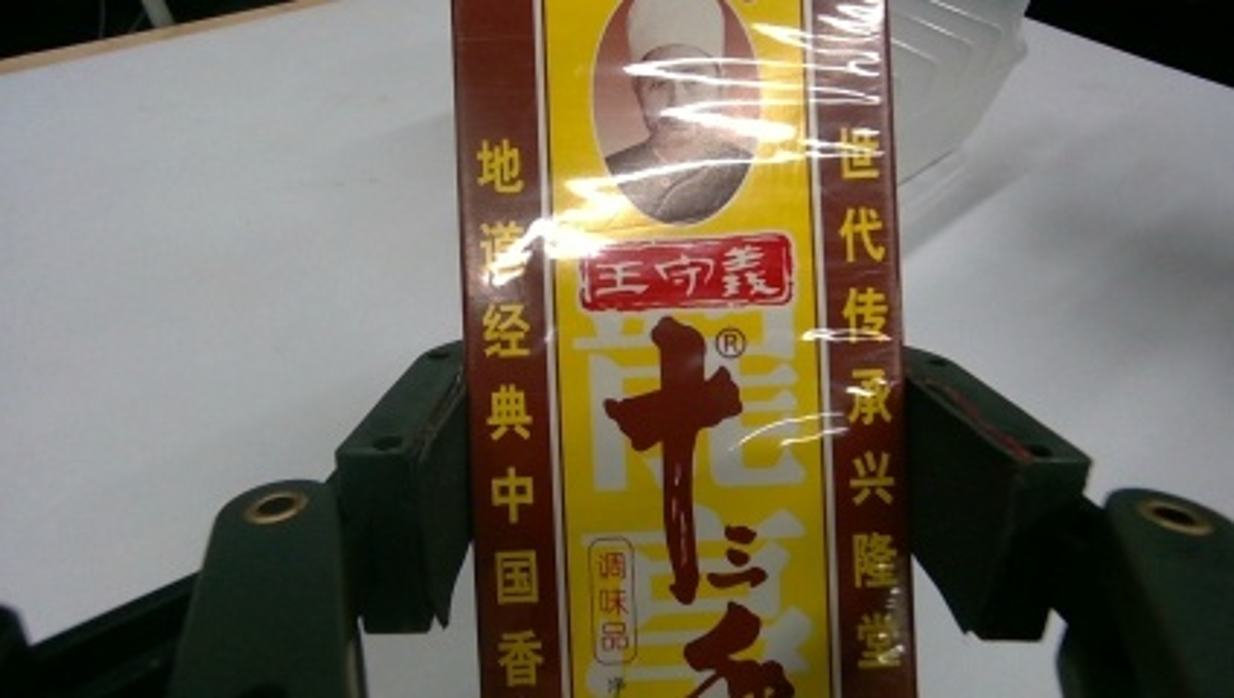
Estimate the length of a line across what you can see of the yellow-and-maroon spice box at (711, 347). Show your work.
True size ≈ 5.6 cm
Edge pixels: (467, 357), (901, 340)
Size in the image = sqrt((901 - 467)^2 + (357 - 340)^2) = 434 px
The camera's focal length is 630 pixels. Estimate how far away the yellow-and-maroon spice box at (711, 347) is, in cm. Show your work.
Distance from the camera = focal length * true size / size in the image = 630 * 5.6 / 434 = 8.1 cm
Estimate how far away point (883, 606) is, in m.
0.080
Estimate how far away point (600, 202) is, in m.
0.081
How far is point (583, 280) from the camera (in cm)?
8.2
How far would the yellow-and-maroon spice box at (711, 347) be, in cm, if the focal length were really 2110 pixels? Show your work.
Distance from the camera = focal length * true size / size in the image = 2110 * 5.6 / 434 = 27.2 cm
